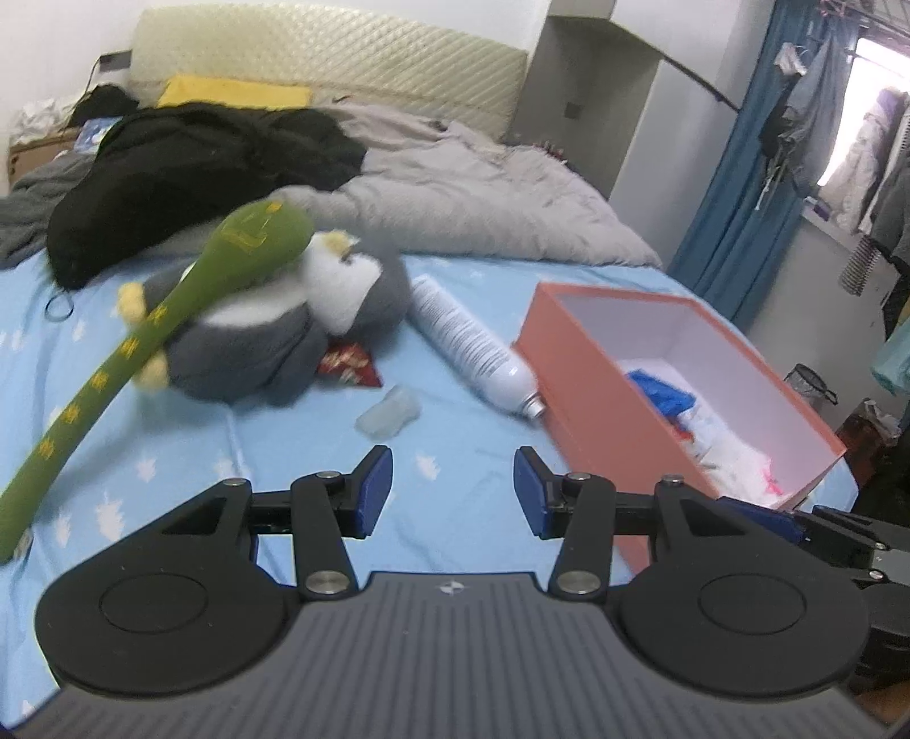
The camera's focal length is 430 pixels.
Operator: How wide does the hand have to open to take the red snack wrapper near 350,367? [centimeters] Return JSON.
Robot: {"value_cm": 5.6}
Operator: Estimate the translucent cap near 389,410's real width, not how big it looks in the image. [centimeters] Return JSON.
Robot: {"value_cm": 3.6}
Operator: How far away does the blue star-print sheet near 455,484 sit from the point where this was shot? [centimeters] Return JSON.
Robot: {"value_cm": 36.4}
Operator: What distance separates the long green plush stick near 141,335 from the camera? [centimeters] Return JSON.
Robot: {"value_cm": 27.3}
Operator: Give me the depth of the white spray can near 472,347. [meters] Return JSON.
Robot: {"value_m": 0.462}
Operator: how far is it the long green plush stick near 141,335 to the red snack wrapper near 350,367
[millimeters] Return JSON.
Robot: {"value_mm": 205}
